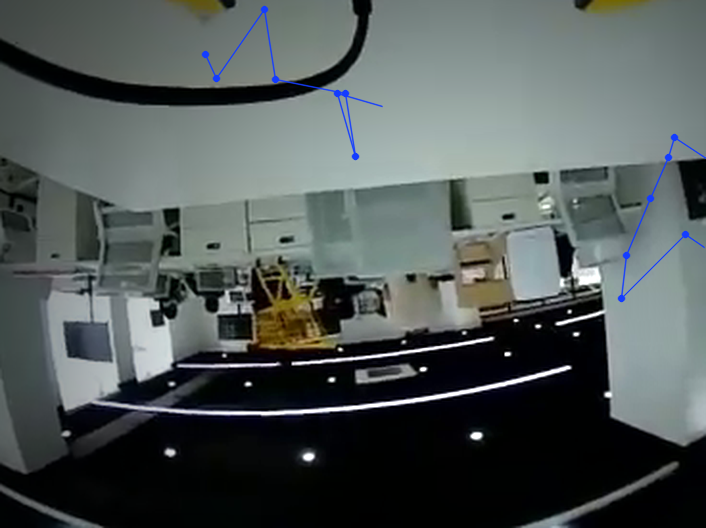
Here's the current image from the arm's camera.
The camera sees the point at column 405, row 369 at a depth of 17.0 ft.
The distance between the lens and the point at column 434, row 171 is 2.3 ft.
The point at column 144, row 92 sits 0.3 ft from the camera.
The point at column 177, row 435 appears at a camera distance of 14.7 ft.
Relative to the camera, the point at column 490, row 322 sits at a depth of 16.8 ft.
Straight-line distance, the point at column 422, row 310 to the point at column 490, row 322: 8.2 ft.
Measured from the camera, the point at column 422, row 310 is 10.0 ft away.
